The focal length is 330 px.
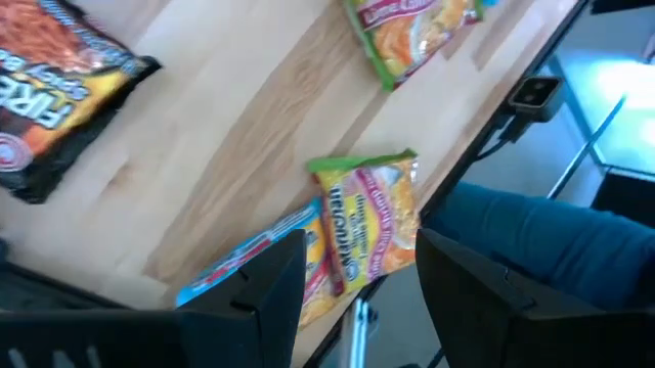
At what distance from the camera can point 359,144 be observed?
0.340 m

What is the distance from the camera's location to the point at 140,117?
0.243 meters

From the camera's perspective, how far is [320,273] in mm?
328

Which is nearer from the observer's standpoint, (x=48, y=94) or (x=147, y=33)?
(x=48, y=94)

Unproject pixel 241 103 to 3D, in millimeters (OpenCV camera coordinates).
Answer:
(-74, -69, 274)

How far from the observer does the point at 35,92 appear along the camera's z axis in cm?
17.9

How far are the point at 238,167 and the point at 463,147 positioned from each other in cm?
27.5

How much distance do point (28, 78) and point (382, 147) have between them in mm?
282

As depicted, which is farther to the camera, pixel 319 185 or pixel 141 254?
pixel 319 185

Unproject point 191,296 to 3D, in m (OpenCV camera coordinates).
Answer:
(-0.111, 0.088, 0.265)

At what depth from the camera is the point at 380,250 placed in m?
0.335

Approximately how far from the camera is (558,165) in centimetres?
160.2

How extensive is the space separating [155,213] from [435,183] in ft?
1.004

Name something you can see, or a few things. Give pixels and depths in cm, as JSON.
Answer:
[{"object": "yellow-green packet", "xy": [370, 222], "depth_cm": 32.1}]

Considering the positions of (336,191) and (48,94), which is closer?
(48,94)

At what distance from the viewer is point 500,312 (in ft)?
0.204

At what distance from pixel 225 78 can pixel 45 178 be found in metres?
0.139

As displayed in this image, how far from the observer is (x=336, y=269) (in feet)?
1.075
